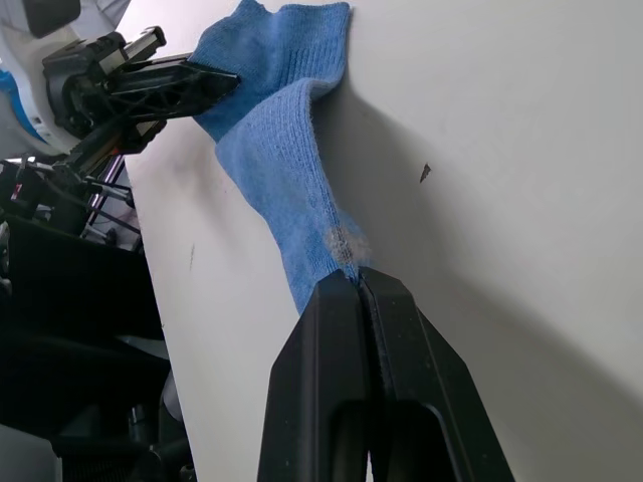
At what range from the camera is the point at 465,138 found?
128 mm

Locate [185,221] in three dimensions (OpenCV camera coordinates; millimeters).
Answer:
(-91, -13, 263)

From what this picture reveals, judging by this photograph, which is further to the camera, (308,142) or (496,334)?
(308,142)

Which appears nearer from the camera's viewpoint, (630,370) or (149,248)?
(630,370)

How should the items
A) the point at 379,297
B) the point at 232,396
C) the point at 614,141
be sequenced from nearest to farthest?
the point at 379,297 < the point at 614,141 < the point at 232,396

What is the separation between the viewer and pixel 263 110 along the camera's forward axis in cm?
16.8

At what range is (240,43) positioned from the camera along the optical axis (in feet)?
0.668

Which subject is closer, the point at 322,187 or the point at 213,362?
the point at 322,187

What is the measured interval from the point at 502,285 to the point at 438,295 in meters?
0.019

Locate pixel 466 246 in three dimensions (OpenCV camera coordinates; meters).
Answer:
(0.044, 0.002, 0.118)

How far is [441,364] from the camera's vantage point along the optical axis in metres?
0.064

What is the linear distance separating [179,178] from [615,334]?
27.2 centimetres

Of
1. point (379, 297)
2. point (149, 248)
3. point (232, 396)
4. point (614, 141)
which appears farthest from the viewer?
point (149, 248)

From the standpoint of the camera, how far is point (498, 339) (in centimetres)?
10.4

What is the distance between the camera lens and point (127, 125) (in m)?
0.221

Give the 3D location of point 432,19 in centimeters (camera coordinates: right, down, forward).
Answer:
(4.4, -8.8, 15.4)

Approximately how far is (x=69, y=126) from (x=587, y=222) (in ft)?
0.816

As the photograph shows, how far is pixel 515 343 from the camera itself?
10.1cm

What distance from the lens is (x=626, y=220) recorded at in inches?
3.66

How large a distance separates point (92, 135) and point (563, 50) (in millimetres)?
218

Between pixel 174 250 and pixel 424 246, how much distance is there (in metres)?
0.190

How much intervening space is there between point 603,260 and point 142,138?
0.237 m

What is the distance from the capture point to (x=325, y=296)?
0.077 meters
